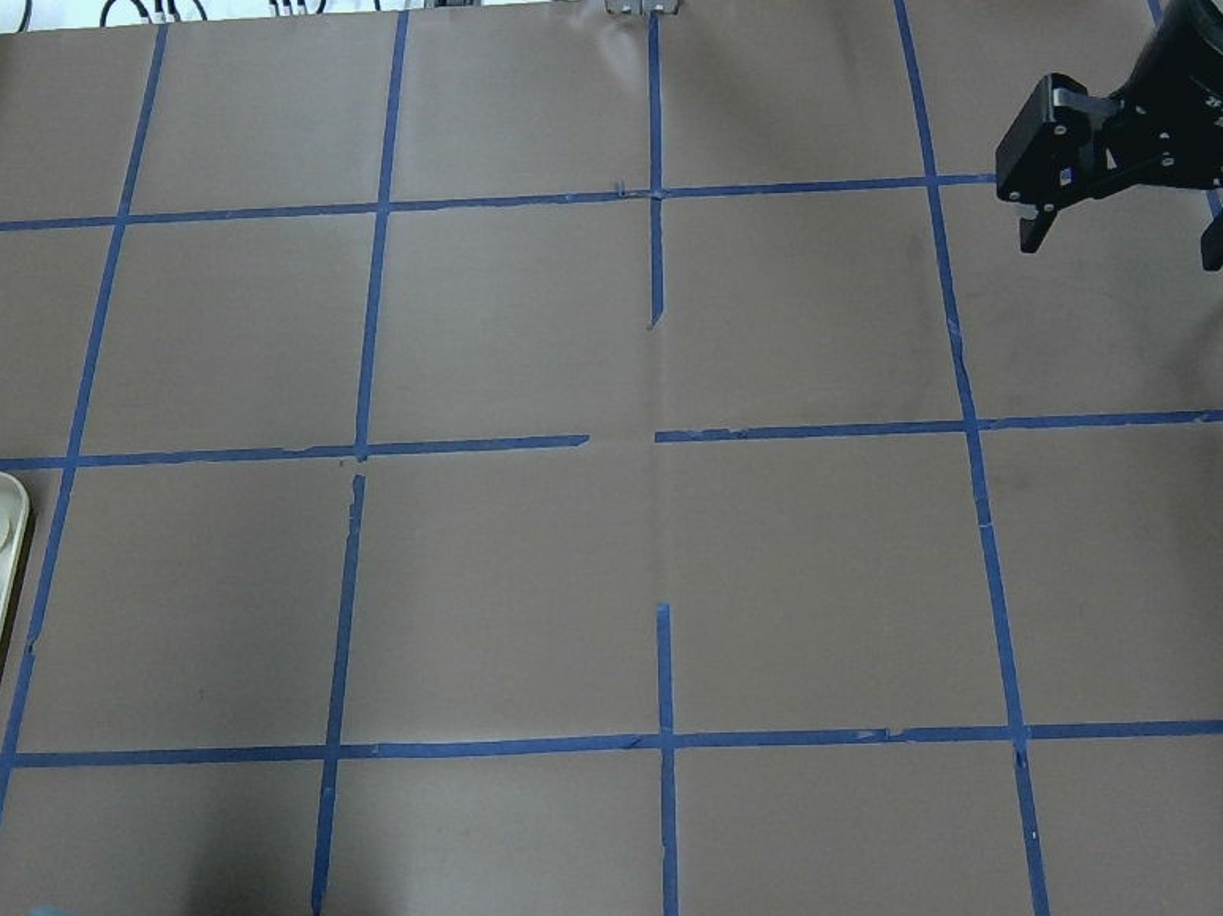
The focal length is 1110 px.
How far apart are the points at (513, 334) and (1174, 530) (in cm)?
54.2
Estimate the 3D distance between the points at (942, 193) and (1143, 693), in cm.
44.4
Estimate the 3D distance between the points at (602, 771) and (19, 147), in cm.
80.5
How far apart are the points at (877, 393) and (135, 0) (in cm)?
91.7
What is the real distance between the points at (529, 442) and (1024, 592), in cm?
39.6
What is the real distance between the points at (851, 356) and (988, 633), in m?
0.246
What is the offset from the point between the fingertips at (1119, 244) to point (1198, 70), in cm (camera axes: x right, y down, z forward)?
-3.4, -3.9, -14.6
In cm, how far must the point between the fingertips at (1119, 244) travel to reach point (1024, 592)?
32.7
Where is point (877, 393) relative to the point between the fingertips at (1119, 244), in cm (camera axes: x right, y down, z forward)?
-5.4, 5.9, 32.2
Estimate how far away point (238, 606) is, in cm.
84.3
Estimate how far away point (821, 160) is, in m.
0.988
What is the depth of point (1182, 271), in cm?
91.5
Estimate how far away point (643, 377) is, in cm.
90.7
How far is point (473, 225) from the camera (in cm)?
98.1
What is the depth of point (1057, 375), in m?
0.889
